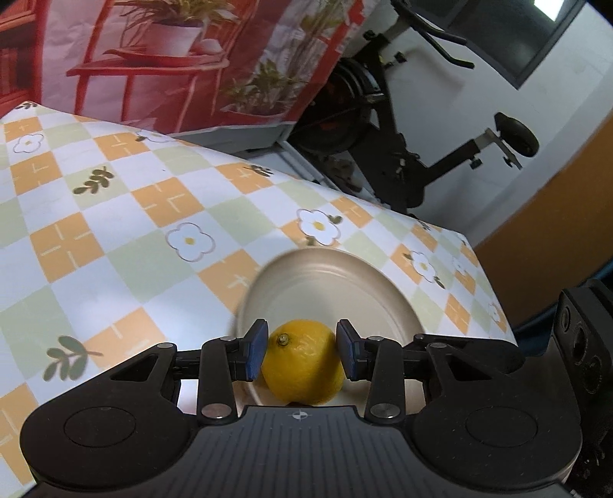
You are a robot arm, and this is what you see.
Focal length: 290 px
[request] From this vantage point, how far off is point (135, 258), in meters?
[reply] 0.203 m
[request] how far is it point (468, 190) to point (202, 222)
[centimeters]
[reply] 134.3 cm
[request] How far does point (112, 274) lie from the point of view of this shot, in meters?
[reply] 0.185 m
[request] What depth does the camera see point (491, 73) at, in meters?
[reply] 0.875 m
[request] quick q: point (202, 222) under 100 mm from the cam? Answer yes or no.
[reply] no
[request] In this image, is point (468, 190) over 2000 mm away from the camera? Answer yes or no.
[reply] no
